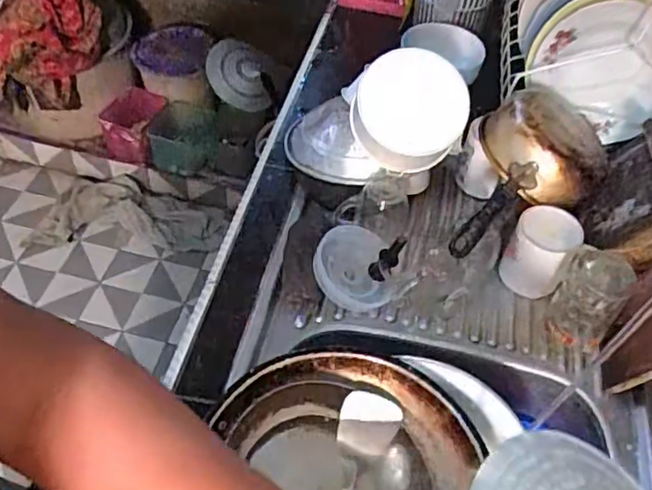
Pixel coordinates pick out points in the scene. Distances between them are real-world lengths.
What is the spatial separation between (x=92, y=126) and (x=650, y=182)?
1.740m

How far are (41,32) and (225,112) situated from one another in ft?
1.864

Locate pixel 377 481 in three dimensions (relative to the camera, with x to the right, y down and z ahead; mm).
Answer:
(56, 257, 657)

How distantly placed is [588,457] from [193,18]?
1.940 m

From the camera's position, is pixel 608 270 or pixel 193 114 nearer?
pixel 608 270

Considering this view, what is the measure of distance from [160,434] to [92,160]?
6.278ft

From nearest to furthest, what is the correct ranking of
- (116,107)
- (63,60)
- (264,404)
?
(264,404) < (63,60) < (116,107)

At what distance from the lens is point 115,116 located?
2.056 m

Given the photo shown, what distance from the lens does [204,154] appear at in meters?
2.028

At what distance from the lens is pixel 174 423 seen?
14.16 inches

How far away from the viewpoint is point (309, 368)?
0.691m

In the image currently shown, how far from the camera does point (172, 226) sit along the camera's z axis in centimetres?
200.0

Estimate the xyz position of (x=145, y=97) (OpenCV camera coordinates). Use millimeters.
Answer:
(-611, -501, 2050)

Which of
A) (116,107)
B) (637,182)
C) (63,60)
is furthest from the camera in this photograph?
(116,107)

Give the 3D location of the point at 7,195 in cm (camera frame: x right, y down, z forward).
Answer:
(-106.8, -16.7, 202.6)

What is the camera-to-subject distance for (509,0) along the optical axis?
3.849 ft

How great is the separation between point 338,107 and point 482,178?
0.796ft

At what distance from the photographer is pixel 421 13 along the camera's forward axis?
3.982ft

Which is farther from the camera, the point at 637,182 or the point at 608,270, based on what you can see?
the point at 637,182

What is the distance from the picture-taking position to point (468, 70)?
3.463 ft

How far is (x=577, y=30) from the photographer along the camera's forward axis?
86.8cm

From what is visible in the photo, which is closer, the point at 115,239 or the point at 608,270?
the point at 608,270

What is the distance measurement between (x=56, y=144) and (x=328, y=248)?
1.614 m
